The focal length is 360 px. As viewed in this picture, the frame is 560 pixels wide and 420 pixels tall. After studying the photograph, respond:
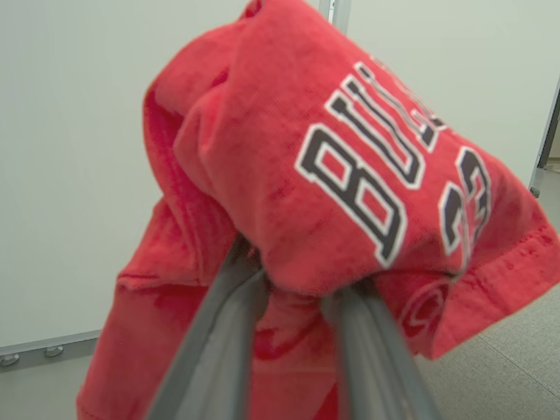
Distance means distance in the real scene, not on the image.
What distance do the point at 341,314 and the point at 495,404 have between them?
528 mm

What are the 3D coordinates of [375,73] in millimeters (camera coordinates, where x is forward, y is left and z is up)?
(76, -21, 29)

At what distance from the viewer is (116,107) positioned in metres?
0.69

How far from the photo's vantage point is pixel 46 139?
0.65m

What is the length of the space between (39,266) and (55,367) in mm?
255

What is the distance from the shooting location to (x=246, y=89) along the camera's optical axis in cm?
6.6

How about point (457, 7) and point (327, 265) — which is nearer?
point (327, 265)

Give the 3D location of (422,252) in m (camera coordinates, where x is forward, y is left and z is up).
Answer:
(0.071, -0.028, -0.008)

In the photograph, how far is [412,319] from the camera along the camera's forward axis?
8.4 centimetres

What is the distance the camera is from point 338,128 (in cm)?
6.5

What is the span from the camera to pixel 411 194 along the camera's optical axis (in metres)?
0.07

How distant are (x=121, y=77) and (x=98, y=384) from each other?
2.198 feet

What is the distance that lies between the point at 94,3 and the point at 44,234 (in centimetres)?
44.2

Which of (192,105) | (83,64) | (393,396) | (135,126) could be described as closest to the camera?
(393,396)

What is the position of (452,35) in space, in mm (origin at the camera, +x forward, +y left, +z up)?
(983, -487, 492)

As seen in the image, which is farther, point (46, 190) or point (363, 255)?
point (46, 190)

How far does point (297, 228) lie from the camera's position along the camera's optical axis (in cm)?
6.4

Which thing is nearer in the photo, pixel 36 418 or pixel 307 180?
pixel 307 180

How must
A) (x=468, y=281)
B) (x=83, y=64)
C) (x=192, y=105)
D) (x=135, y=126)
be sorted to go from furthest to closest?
(x=135, y=126), (x=83, y=64), (x=468, y=281), (x=192, y=105)

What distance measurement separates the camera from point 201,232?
92mm

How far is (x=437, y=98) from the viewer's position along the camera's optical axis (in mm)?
1037

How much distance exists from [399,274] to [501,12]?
130.0 cm

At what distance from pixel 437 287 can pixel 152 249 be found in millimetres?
71
